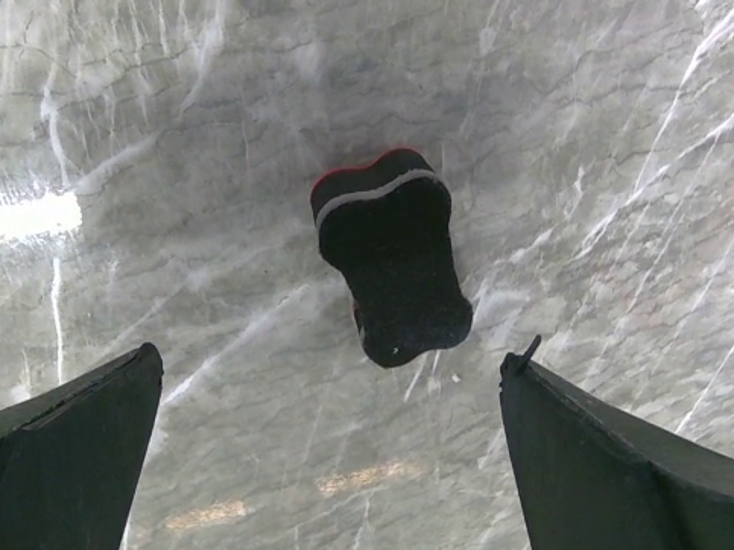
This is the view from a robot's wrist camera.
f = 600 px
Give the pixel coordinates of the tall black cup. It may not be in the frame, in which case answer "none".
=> none
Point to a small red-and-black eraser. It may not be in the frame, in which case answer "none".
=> (389, 252)
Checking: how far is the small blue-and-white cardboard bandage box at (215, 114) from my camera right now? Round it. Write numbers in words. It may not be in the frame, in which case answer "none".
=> none
